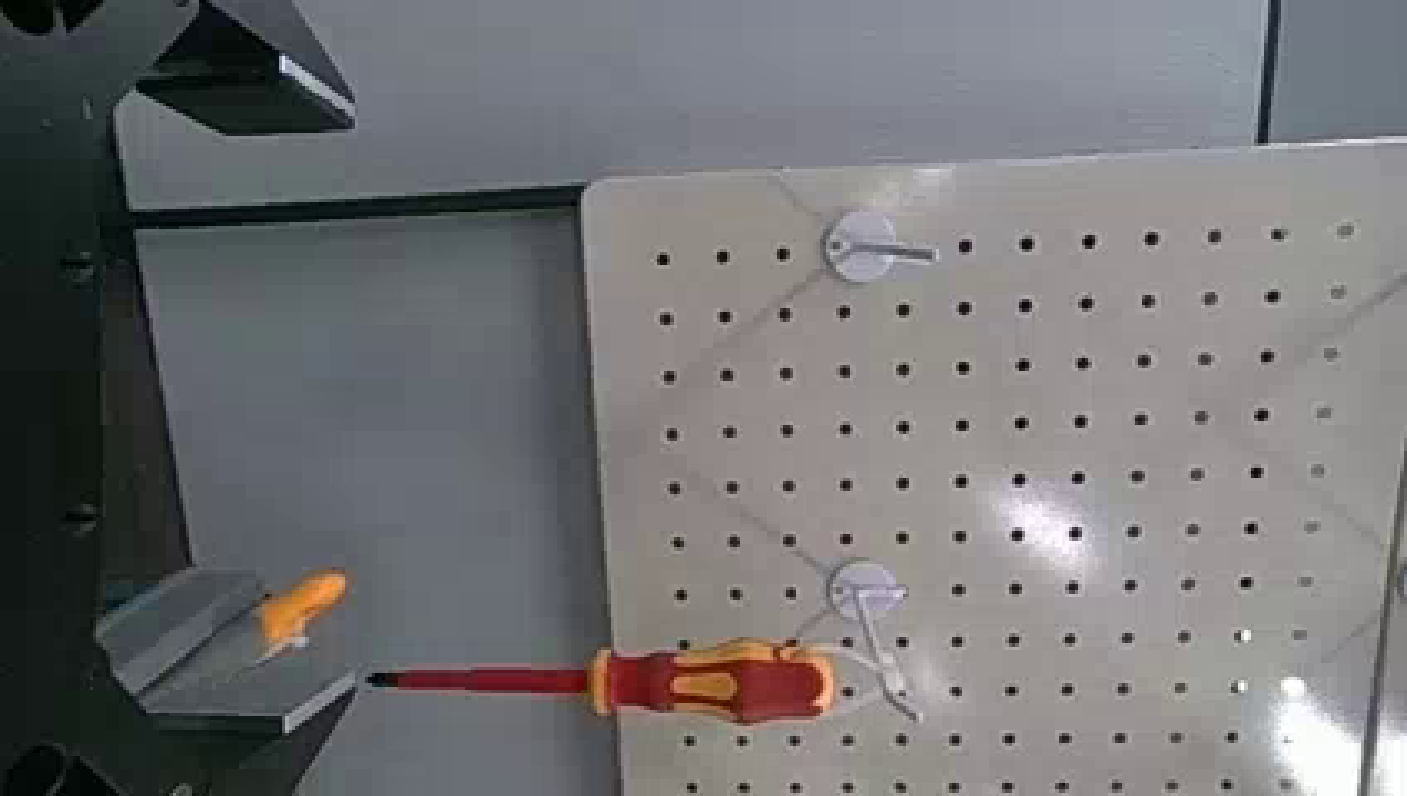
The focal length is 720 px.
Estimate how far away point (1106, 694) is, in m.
0.378
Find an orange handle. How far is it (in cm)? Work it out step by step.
Pixel: (748, 681)
Opposite edges: (589, 683), (831, 683)
Span in pixels = 831 - 589 = 242 px
Real span ≈ 9.9 cm
Distance = focal length · real span / span in pixels = 720 · 9.9 / 242 = 29.5 cm
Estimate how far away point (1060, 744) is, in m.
0.385
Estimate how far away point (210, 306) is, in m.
0.400
